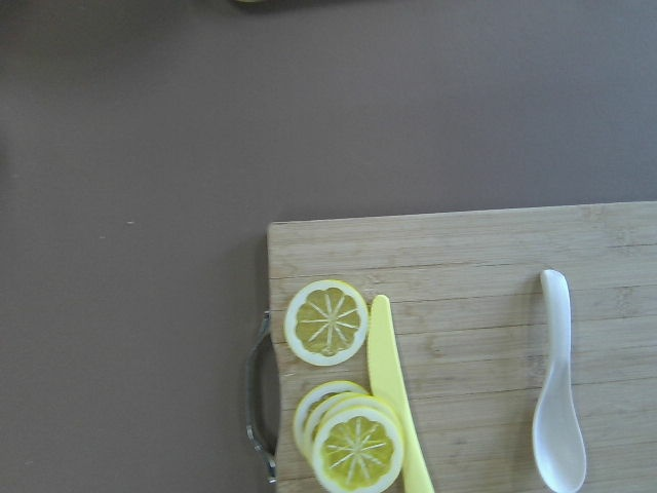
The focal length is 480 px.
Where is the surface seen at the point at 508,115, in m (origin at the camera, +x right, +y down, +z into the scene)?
(0.143, -0.107, 0.381)

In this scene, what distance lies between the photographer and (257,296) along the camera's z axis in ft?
1.14

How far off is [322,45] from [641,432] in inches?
14.77

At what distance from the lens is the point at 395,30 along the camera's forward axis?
0.38m

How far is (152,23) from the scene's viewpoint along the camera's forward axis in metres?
0.37

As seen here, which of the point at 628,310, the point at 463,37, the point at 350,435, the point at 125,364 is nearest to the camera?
the point at 350,435

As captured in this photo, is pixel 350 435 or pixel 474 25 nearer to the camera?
pixel 350 435

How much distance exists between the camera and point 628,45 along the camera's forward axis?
1.300ft

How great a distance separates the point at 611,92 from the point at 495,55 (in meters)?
0.10

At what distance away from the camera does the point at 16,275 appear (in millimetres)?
336

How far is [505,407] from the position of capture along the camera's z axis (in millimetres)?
338

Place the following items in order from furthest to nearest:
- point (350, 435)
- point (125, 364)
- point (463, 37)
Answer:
1. point (463, 37)
2. point (125, 364)
3. point (350, 435)

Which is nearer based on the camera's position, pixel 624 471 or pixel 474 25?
pixel 624 471

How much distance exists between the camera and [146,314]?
339 mm

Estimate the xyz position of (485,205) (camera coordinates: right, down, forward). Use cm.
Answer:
(12.1, -3.4, 36.9)

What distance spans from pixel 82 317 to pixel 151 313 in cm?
4.7

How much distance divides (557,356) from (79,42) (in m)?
0.42

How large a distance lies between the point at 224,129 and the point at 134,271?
0.405 feet

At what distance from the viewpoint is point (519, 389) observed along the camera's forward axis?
34.1 cm

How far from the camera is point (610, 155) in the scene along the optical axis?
38.3 centimetres

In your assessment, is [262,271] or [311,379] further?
[262,271]

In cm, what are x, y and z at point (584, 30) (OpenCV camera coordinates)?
(21.2, -18.2, 39.5)

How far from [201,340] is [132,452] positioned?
87 mm
